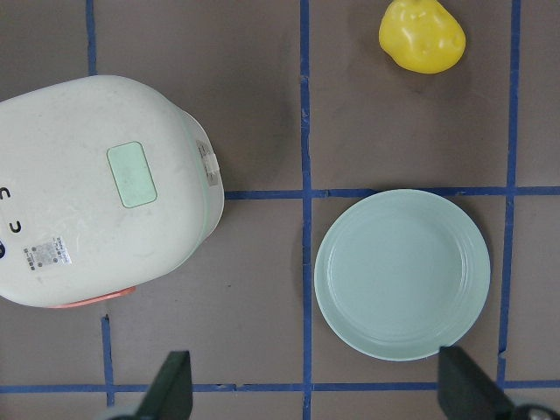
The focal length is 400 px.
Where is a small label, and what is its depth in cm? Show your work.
Location: (51, 253)
Edges: (27, 262), (67, 248)
Apparent size = sqrt((67 - 27)^2 + (262 - 248)^2) = 42 px
True size ≈ 3.2 cm
Distance = focal length * true size / apparent size = 400 * 3.2 / 42 = 30.5 cm
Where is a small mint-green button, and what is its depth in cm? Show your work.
Location: (127, 157)
Edges: (122, 145), (141, 204)
Apparent size = sqrt((141 - 122)^2 + (204 - 145)^2) = 62 px
True size ≈ 4.5 cm
Distance = focal length * true size / apparent size = 400 * 4.5 / 62 = 29.0 cm
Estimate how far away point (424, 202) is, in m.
0.469
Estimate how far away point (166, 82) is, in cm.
47.1
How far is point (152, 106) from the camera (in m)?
0.298
